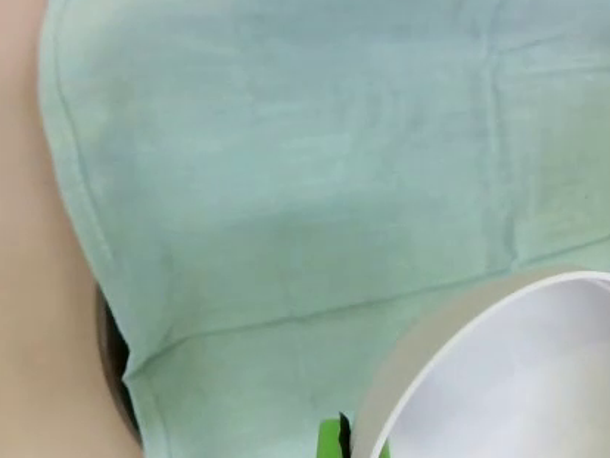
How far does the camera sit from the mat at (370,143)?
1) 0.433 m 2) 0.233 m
2) 0.233 m

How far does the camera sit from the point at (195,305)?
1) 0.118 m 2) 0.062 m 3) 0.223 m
3) 0.223 m

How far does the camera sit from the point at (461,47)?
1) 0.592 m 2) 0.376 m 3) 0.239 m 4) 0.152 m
3) 0.239 m

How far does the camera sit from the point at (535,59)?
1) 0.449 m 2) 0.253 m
2) 0.253 m

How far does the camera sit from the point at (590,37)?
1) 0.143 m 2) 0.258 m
2) 0.258 m

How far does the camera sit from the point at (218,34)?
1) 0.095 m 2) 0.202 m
2) 0.202 m

